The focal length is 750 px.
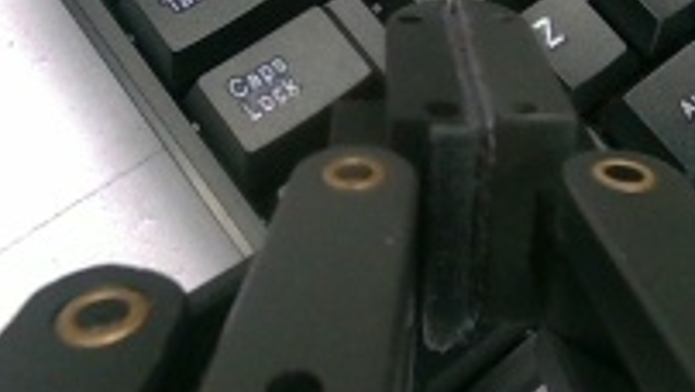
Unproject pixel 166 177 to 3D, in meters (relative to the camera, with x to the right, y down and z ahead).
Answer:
(-0.029, -0.003, 0.122)

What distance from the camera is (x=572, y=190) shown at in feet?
0.229

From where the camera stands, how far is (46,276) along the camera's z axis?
0.116 meters

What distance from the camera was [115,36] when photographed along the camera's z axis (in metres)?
0.111

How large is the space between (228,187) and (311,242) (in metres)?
0.041

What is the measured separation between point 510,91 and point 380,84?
1.21 inches

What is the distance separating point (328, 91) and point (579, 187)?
4.6cm

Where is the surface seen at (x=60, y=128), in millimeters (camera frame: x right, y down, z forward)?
(-46, -11, 124)

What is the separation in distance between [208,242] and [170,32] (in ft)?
0.106

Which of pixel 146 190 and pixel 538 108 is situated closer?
pixel 538 108

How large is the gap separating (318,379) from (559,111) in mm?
40

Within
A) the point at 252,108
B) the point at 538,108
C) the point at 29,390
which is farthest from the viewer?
the point at 252,108

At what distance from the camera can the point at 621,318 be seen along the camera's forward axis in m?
0.060

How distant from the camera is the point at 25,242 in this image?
118 millimetres

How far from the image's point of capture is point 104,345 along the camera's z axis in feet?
0.193

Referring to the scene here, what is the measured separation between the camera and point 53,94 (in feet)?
0.414

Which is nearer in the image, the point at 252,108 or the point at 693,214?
the point at 693,214

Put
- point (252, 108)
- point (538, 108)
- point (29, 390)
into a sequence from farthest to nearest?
point (252, 108) > point (538, 108) > point (29, 390)

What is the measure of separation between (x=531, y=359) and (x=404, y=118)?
40 mm

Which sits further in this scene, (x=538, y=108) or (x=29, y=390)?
(x=538, y=108)

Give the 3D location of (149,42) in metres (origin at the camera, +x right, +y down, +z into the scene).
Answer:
(-0.029, -0.023, 0.110)

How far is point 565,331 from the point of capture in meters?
0.076

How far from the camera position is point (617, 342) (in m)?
0.061
